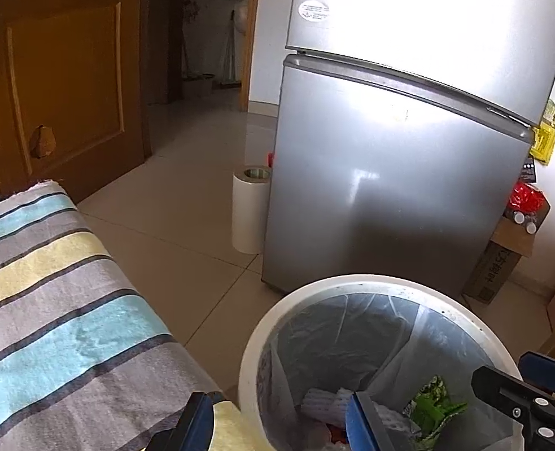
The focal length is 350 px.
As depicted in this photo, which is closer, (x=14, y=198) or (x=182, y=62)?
(x=14, y=198)

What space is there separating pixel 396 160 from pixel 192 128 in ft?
5.81

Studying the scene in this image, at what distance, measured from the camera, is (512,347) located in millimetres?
857

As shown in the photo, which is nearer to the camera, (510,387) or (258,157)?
(510,387)

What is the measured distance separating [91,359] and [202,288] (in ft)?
2.58

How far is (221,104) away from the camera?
9.002 ft

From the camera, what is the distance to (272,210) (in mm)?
804

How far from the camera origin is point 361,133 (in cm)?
62.4

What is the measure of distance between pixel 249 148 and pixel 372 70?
4.491ft

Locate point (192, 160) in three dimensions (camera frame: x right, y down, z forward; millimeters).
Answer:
(-421, -339, 1699)

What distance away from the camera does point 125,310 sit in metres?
0.21

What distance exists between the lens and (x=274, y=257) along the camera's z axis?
2.855 ft

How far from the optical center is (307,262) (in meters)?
0.83

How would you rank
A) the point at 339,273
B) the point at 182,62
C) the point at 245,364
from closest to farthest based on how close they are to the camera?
the point at 245,364 < the point at 339,273 < the point at 182,62

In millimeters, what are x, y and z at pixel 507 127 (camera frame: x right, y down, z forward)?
(395, -200, 503)

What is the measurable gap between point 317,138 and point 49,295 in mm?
562

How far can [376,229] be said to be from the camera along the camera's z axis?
0.70 m
